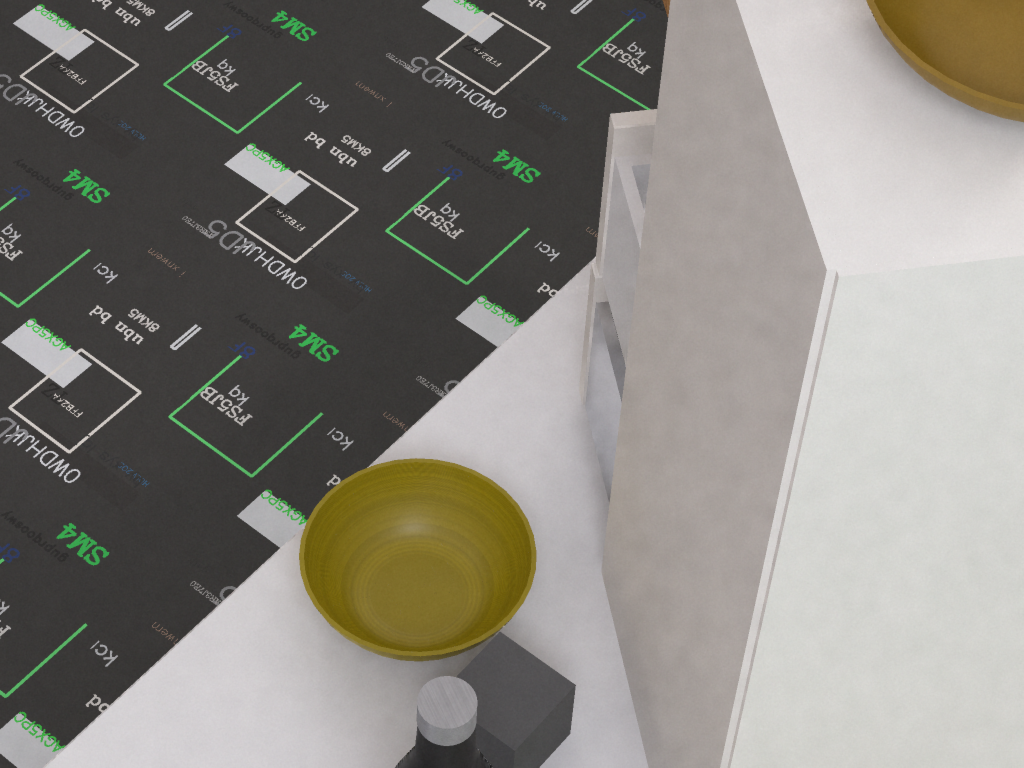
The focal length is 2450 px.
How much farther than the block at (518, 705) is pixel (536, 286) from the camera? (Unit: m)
1.06 m
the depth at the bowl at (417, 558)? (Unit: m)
1.54 m
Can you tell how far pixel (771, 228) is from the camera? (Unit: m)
1.02 m
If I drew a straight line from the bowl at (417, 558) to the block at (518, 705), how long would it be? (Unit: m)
0.16 m
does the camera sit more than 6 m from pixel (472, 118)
No
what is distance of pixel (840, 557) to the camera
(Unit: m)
1.11 m
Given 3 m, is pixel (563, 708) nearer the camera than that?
Yes
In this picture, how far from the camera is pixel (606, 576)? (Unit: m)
1.53 m
